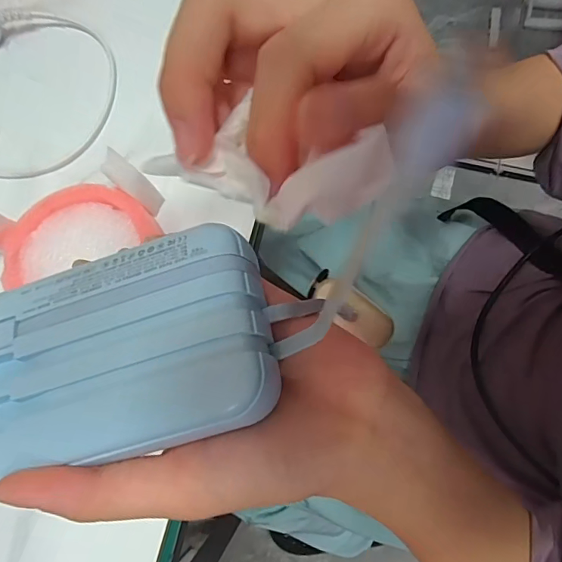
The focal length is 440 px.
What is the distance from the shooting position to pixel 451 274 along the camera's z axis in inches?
16.90

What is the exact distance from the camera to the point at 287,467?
0.13m

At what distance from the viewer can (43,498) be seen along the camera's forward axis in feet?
0.41

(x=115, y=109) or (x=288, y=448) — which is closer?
(x=288, y=448)

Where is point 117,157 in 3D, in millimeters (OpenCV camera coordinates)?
(-100, -77, 283)

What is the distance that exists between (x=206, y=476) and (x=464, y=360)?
328 millimetres

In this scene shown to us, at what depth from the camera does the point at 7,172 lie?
13.36 inches

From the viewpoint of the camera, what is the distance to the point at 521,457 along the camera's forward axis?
1.089ft

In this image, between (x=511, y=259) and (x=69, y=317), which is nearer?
(x=69, y=317)

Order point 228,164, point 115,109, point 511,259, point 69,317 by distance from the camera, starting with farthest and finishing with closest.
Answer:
point 511,259, point 115,109, point 69,317, point 228,164

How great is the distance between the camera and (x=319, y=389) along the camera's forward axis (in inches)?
5.66

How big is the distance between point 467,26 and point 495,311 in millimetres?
1161

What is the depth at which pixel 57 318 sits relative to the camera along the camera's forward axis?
0.14 m

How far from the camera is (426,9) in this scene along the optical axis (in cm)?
118.1

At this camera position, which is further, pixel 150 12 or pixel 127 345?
pixel 150 12

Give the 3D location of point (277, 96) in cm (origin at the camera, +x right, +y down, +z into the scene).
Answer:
(0.0, -4.5, 10.6)

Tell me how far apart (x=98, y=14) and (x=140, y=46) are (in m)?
0.05

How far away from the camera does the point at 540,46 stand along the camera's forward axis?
1130 millimetres

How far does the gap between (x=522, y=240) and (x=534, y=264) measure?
0.097 feet

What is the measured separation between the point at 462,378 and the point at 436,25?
3.871ft

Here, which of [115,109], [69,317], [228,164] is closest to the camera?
[228,164]

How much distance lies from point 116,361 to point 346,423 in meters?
0.07

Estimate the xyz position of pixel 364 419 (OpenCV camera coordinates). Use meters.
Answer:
(0.028, 0.044, 0.139)
